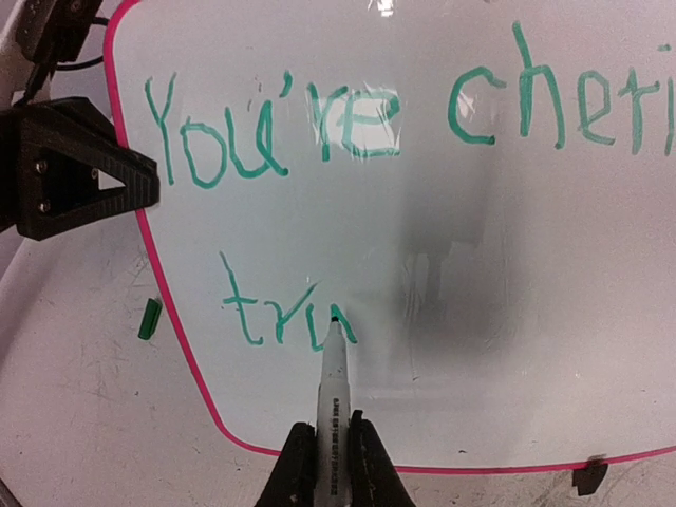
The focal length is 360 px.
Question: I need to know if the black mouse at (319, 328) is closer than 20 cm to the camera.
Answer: I don't see any black mouse in this image.

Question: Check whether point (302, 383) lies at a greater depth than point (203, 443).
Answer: No

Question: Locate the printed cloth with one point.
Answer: There isn't a printed cloth in this view.

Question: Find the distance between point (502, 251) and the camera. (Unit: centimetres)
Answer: 12.9 cm

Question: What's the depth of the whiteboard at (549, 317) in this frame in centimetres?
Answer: 13.4 cm

